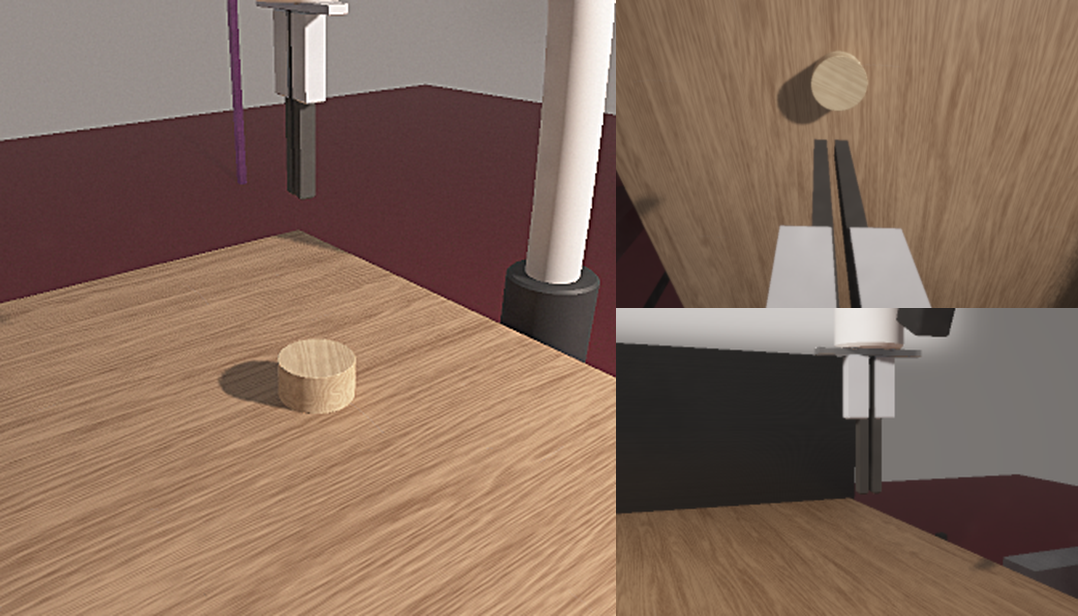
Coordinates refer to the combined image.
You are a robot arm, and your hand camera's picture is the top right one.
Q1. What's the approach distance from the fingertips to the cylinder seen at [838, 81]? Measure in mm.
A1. Roughly 124 mm.

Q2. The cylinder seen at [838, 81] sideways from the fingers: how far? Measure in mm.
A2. 15 mm right to line up with the cylinder seen at [838, 81].

